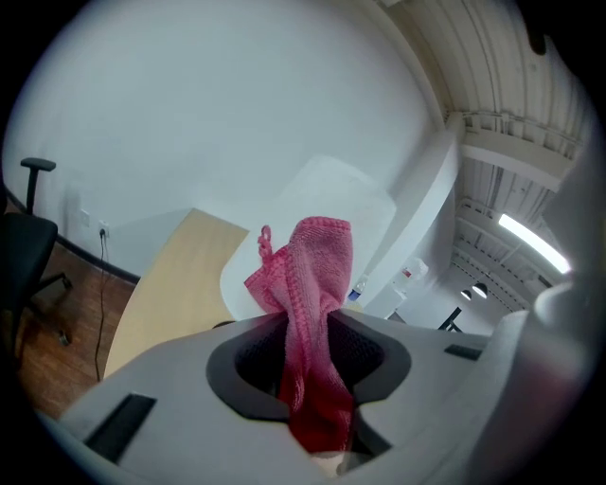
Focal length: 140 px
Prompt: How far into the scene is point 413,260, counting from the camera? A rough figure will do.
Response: Around 1.56 metres.

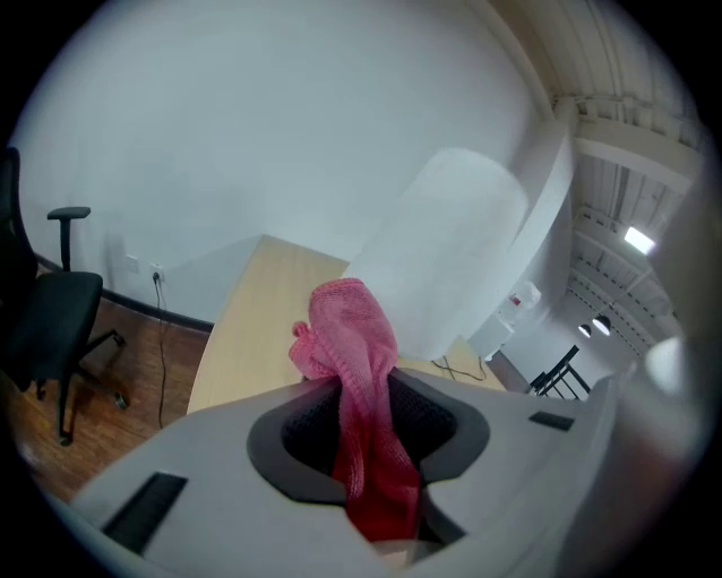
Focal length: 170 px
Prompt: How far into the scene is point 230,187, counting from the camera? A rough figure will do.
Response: Around 0.55 metres.

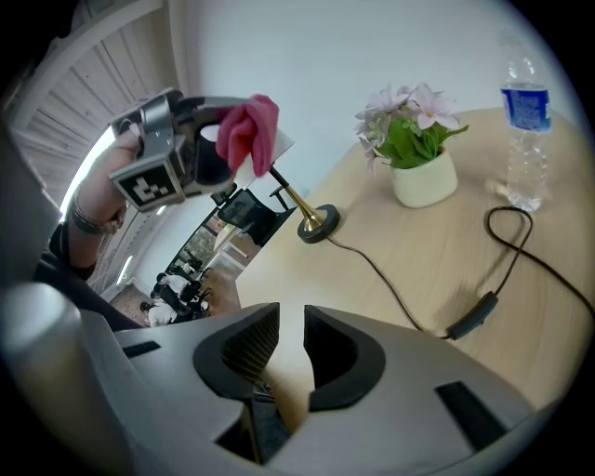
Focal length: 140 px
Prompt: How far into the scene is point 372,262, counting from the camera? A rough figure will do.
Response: Around 0.22 metres.

